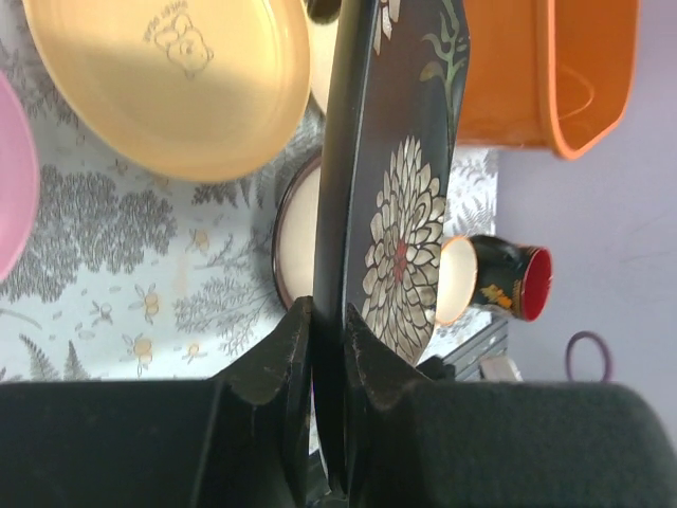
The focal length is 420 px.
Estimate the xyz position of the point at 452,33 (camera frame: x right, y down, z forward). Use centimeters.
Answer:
(5.9, -10.9, 19.9)

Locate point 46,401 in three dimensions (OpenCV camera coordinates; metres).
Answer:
(-0.023, 0.012, 0.033)

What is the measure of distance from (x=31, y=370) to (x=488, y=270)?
0.50 meters

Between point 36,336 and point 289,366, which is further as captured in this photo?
point 36,336

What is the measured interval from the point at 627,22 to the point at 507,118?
26.5 cm

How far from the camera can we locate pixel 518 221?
707 millimetres

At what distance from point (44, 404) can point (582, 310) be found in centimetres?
77.6

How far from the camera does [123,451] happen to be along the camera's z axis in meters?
0.03

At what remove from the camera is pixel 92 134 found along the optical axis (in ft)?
0.88

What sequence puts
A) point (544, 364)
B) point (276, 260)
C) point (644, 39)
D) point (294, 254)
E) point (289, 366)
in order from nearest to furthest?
1. point (289, 366)
2. point (276, 260)
3. point (294, 254)
4. point (644, 39)
5. point (544, 364)

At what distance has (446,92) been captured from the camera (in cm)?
21.5

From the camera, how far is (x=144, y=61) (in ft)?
0.92

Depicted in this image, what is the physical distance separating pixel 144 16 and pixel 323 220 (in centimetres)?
25.3

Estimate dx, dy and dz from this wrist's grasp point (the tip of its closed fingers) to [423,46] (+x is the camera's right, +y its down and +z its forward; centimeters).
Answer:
(4.2, -11.0, 2.9)

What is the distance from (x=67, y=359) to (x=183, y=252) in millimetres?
107

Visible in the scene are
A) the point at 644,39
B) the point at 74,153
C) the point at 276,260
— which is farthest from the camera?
the point at 644,39

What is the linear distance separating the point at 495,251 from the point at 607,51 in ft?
0.95

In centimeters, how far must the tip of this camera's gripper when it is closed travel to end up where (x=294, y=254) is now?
25.4

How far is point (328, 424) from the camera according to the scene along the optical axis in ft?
0.38

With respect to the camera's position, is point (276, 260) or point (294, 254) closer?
point (276, 260)

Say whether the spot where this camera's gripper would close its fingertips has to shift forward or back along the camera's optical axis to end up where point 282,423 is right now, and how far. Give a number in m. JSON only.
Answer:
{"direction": "back", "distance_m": 0.088}

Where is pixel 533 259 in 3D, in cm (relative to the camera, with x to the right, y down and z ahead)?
(27.3, 0.3, 55.4)

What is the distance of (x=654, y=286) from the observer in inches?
23.28

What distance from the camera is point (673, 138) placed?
1.746ft

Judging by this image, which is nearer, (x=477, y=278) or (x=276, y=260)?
(x=276, y=260)

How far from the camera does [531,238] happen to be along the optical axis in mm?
699

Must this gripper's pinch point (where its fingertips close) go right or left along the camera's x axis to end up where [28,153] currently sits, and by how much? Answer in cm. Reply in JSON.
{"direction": "left", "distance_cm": 16.5}
